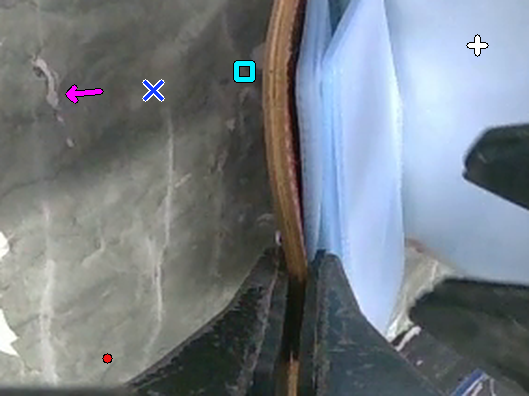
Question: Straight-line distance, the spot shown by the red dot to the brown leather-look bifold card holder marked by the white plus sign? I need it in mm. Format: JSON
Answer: {"result_mm": 119}

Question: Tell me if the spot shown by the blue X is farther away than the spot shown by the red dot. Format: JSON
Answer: {"result": false}

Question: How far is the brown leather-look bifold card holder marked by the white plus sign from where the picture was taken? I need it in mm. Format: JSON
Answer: {"result_mm": 168}

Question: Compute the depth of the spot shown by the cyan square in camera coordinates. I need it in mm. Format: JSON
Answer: {"result_mm": 175}

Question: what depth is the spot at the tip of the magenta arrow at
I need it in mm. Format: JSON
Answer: {"result_mm": 151}

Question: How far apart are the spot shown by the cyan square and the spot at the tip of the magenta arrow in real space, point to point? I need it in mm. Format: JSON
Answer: {"result_mm": 43}

